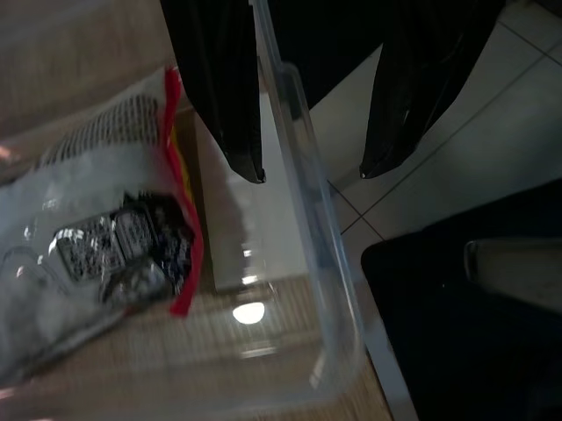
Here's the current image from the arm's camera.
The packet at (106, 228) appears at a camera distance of 11.0 cm.
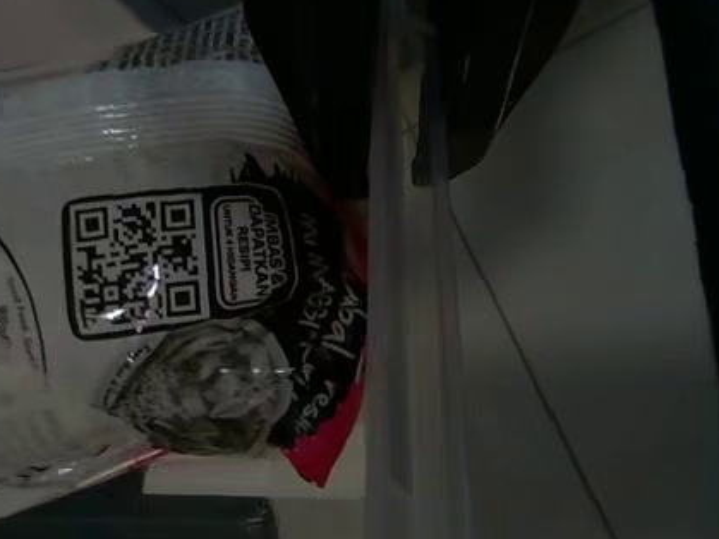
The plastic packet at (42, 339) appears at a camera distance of 9.8 cm.
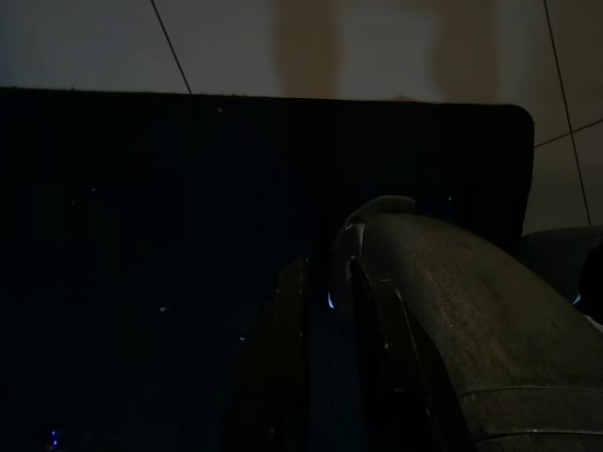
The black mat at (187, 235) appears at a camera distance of 50.7 cm.
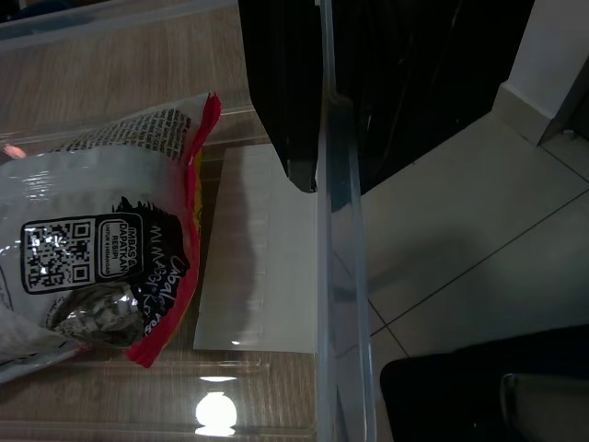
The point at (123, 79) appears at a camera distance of 27.1 cm.
